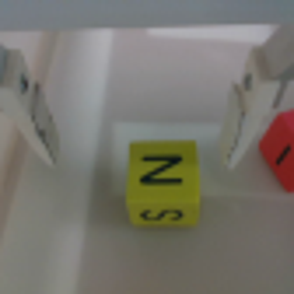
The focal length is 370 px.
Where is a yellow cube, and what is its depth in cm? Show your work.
Location: (162, 187)
Opposite edges: (127, 183), (197, 183)
Apparent size = 197 - 127 = 70 px
Real size ≈ 3.4 cm
Distance from the camera = focal length × real size / apparent size = 370 × 3.4 / 70 = 18.0 cm
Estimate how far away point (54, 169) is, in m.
0.218
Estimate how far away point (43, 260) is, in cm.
19.0
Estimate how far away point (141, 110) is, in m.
0.242
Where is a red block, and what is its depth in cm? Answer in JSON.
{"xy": [281, 148], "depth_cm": 20.0}
